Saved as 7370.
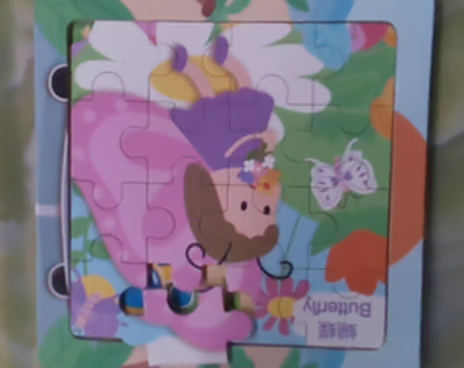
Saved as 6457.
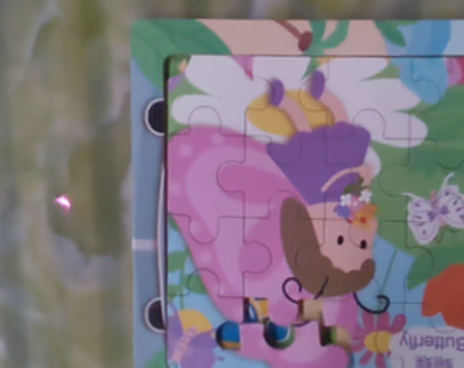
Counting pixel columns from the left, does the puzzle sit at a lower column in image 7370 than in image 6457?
yes
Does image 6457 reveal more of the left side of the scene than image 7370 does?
yes
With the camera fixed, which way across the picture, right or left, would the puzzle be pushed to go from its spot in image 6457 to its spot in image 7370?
left
